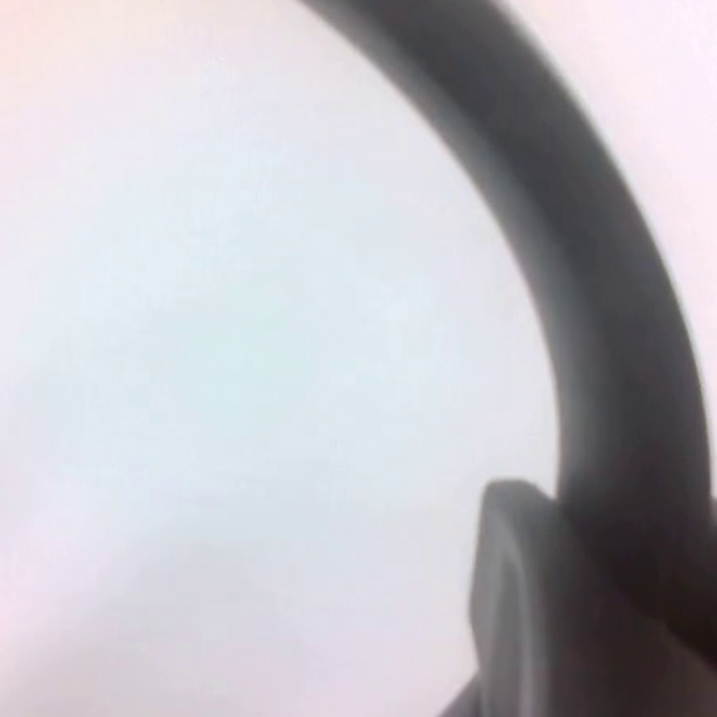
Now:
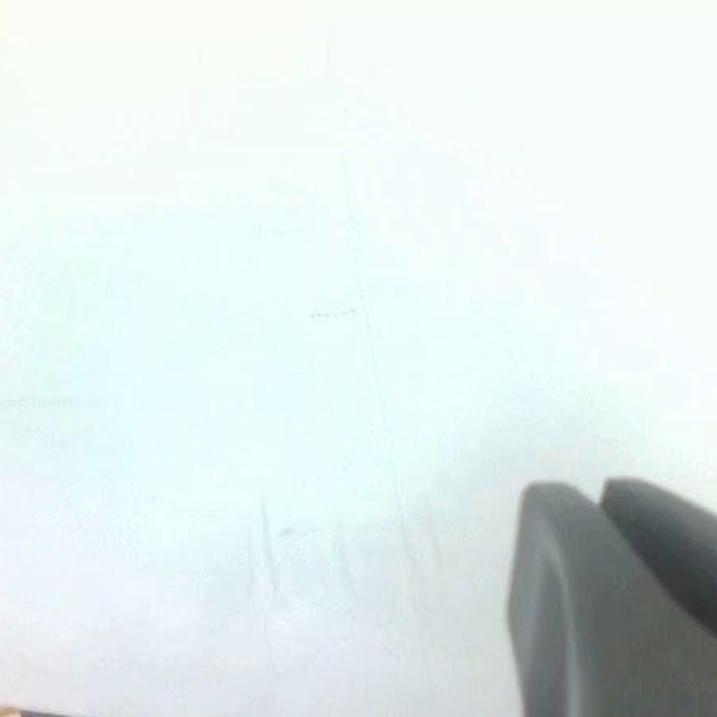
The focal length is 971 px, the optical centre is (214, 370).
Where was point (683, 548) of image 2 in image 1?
on the gripper
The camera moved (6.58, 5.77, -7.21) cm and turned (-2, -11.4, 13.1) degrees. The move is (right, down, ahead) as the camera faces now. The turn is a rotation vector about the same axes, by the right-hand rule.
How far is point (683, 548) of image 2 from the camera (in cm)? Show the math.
In image 1: it moves with the camera, so can't triangulate
Estimated depth ≈ 9.0 cm
